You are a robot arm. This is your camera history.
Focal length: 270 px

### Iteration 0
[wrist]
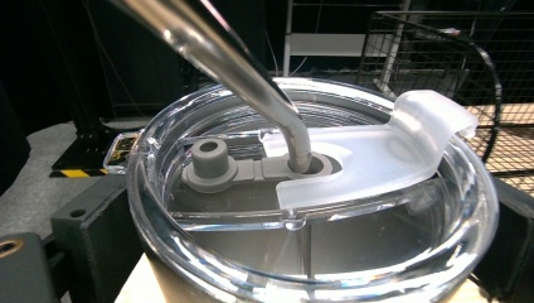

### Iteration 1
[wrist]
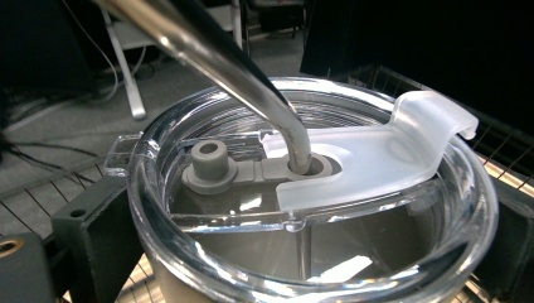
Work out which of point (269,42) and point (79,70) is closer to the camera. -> Point (79,70) is closest.
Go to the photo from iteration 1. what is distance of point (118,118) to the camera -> Close to 5.0 feet.
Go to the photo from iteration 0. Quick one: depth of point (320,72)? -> Around 7.1 feet.
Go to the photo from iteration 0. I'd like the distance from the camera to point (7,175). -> 4.1 feet or so.
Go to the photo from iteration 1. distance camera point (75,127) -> Maybe 4.7 feet.
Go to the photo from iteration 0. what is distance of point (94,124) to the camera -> That's 4.6 feet.
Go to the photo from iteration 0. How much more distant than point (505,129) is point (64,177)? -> Roughly 2.8 feet.
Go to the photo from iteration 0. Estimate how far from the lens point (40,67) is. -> Estimated at 5.0 feet.
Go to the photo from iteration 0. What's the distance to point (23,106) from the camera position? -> It's roughly 5.0 feet from the lens.
